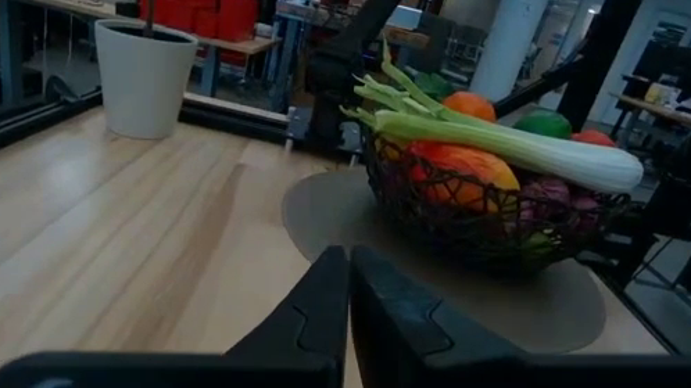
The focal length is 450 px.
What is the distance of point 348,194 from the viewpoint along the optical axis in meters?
0.607

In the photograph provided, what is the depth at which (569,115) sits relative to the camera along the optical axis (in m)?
0.724

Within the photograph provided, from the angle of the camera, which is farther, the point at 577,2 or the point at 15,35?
the point at 577,2

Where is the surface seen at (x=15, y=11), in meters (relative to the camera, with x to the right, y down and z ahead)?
(-1.808, -1.002, 2.309)

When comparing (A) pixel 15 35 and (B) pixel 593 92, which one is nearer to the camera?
(B) pixel 593 92

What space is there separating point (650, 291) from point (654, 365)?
2.951 m

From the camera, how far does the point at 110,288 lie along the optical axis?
328 mm

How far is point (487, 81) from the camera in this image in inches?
202.72

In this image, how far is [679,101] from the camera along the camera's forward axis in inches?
224.71

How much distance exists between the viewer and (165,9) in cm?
196.2

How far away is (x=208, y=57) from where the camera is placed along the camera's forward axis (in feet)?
7.323

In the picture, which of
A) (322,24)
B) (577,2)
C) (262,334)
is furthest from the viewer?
(577,2)

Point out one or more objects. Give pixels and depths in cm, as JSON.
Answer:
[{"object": "white pot", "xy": [147, 78], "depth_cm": 56.0}]

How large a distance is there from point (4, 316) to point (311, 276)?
29.8cm

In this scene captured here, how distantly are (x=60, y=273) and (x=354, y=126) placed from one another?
0.570 metres

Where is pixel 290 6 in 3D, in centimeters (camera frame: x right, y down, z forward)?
(-28.3, -95.8, 226.5)

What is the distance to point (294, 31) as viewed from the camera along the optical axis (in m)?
2.435

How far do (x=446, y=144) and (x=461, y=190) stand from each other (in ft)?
0.179
